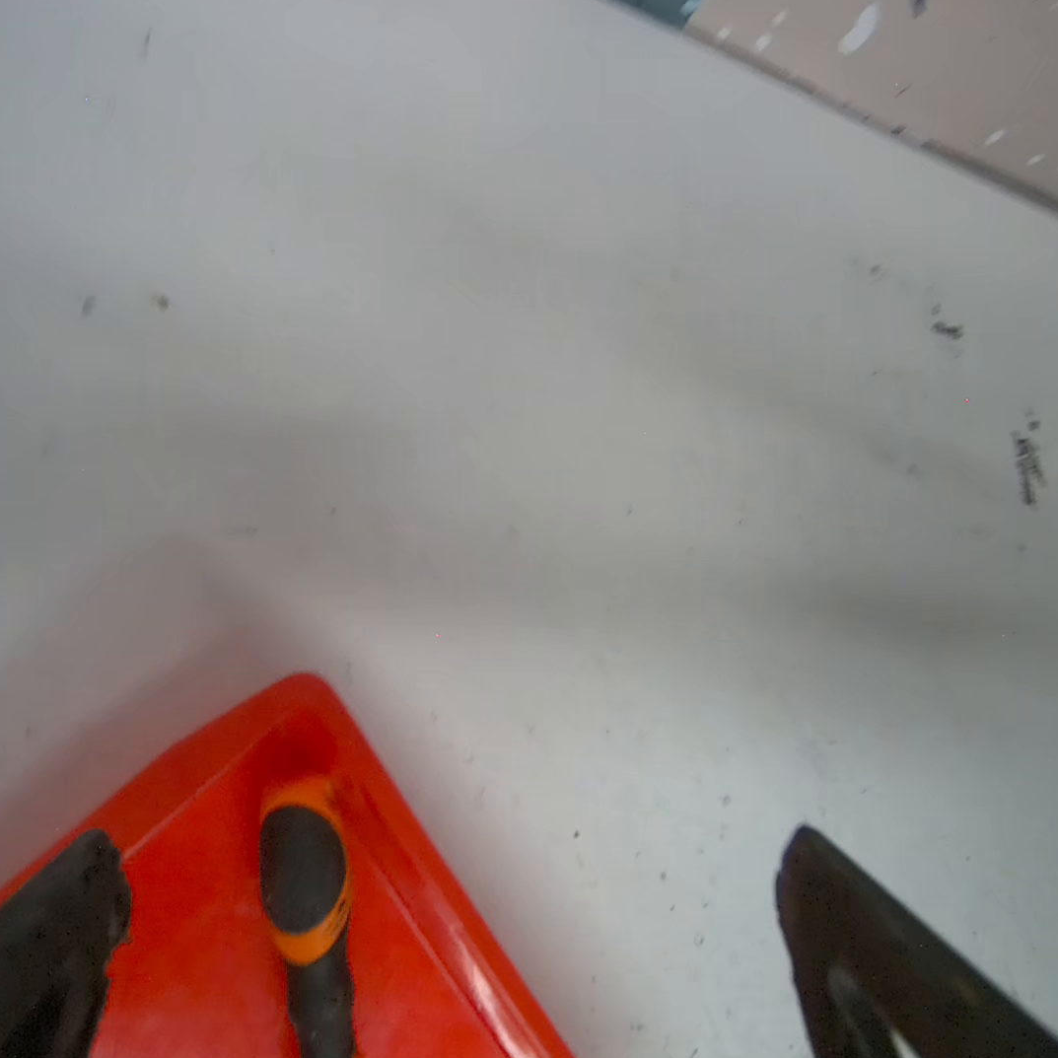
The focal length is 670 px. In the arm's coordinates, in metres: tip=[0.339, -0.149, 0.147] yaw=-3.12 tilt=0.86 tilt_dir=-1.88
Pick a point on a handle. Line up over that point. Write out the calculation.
Handle: pixel (313, 910)
Spot straight below the gripper: (301, 796)
Offset right in the image ≈ 0.005 m
Offset up in the image ≈ -0.027 m
Image right, in the arm's axes = (cos(yaw), sin(yaw)) = (cos(-3.12), sin(-3.12)) = (-1.000, -0.022)
Image up, in the arm's axes = (-sin(yaw), cos(yaw)) = (0.022, -1.000)
Move = offset right * image right + offset up * image up = 0.005 * (-1.000, -0.022) + (-0.027) * (0.022, -1.000) = (-0.006, 0.027) m
Goal = tip + move = (0.339, -0.149) + (-0.006, 0.027) = (0.333, -0.122) m
Distance to move = sqrt((-0.006)^2 + 0.027^2) = 0.028 m
Already lined up (within 0.02 m)? 0.028 >= 0.02, so no
